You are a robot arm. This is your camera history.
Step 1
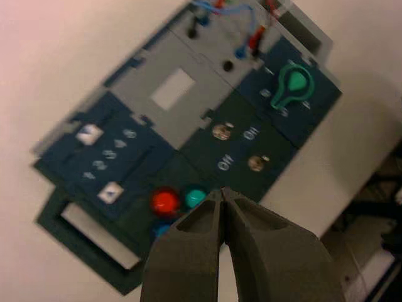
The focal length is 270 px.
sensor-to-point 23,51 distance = 0.353 metres
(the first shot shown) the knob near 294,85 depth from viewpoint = 0.306 metres
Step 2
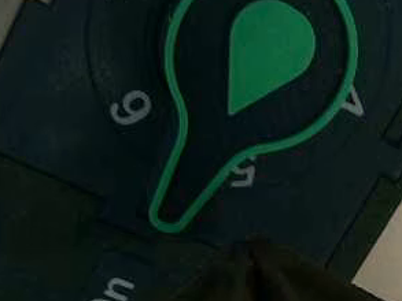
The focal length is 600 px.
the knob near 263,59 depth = 0.122 metres
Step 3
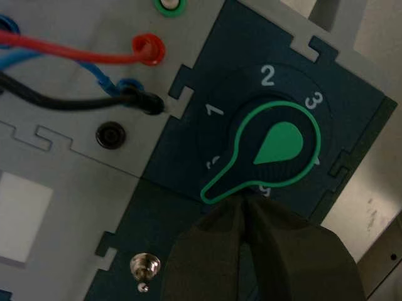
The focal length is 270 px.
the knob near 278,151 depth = 0.122 metres
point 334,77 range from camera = 0.133 metres
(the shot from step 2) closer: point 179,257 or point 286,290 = point 286,290
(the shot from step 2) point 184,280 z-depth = 0.157 metres
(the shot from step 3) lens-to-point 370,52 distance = 0.214 metres
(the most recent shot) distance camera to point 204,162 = 0.144 metres
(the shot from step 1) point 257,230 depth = 0.087 metres
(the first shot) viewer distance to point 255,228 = 0.089 metres
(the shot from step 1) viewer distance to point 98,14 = 0.377 metres
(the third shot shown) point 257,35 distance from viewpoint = 0.127 metres
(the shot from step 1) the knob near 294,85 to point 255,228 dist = 0.255 metres
